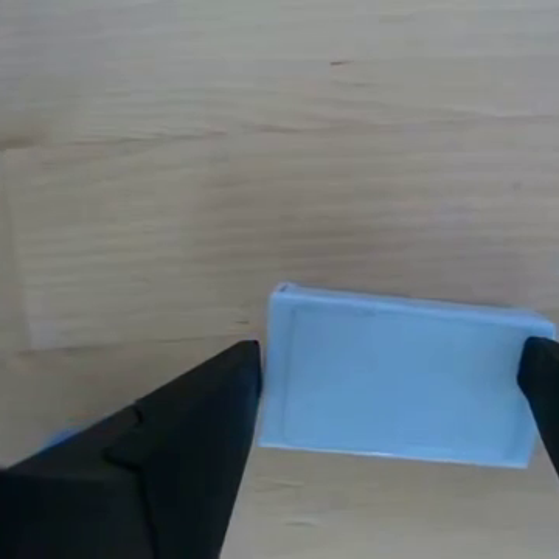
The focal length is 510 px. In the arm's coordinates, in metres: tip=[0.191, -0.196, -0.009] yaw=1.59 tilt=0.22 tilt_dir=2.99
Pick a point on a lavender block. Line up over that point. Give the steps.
Lavender block: pixel (308, 373)
Where the gripper would land: (399, 362)
Offset right in the picture ≈ -0.020 m
Offset up in the picture ≈ -0.003 m
Picture right, in the arm's axes = (cos(yaw), sin(yaw)) = (cos(1.59), sin(1.59)) = (-0.019, 1.000)
Picture up, in the arm's axes = (-sin(yaw), cos(yaw)) = (-1.000, -0.019)
Move = offset right · picture right + offset up · picture up = -0.020 · (-0.019, 1.000) + (-0.003) · (-1.000, -0.019) = (0.003, -0.020) m
New position = tip + move = (0.191, -0.196) + (0.003, -0.020) = (0.194, -0.216) m
Distance to move = √(0.003² + (-0.020)²) = 0.02022 m
Lined up to begin with (within 0.02 m)? 0.02022 ≥ 0.02, so no
